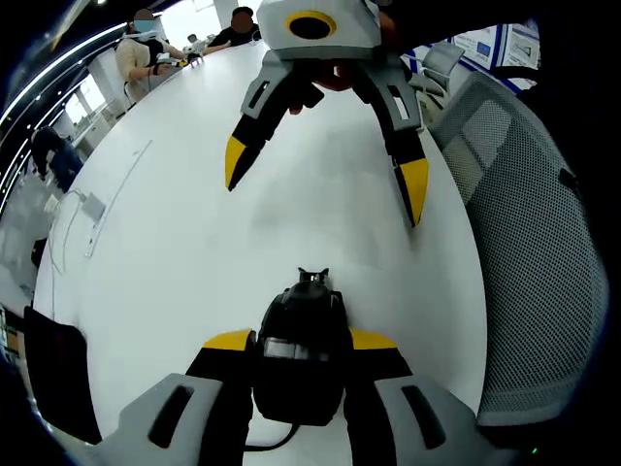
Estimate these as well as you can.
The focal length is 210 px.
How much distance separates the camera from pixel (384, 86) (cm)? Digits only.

10.8

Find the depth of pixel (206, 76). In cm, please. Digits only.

57.2

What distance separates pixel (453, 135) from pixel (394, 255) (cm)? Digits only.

24.9

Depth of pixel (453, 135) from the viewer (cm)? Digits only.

24.2

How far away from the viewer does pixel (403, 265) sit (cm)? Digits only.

17.8

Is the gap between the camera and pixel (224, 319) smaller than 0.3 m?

yes

